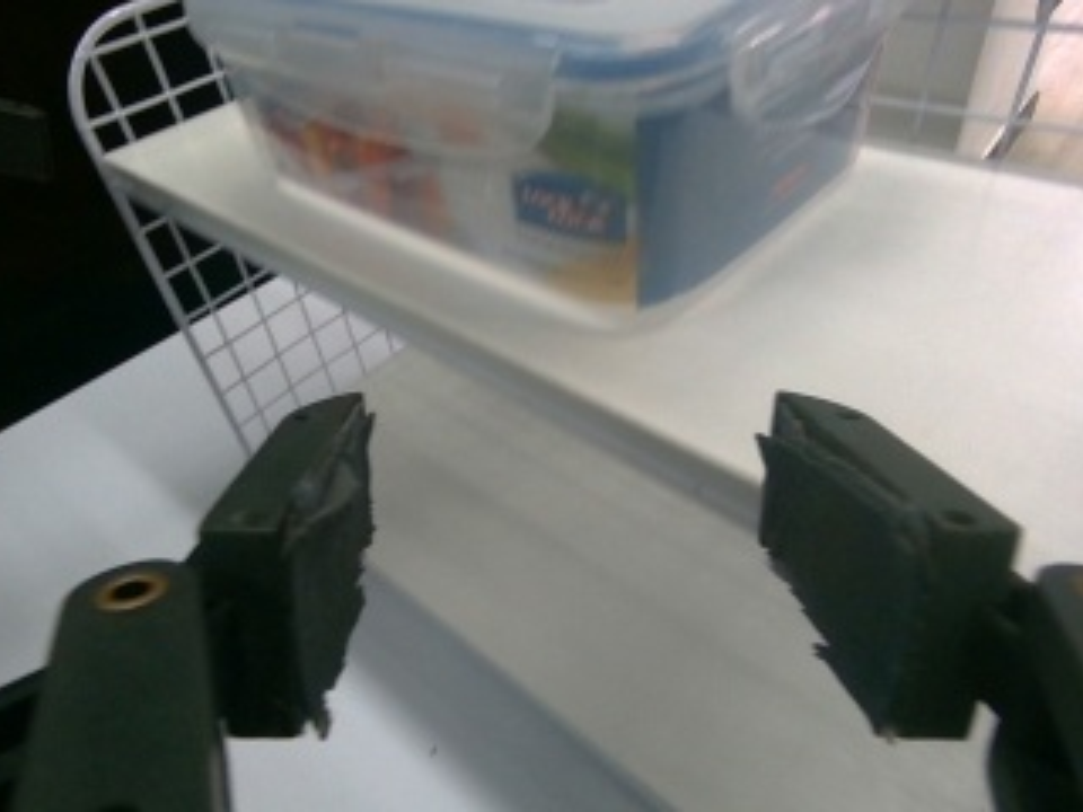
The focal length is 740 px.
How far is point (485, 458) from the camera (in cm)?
41.4
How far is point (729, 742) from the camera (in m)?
0.284
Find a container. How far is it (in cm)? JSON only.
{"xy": [536, 137], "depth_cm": 15.3}
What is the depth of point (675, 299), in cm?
17.5
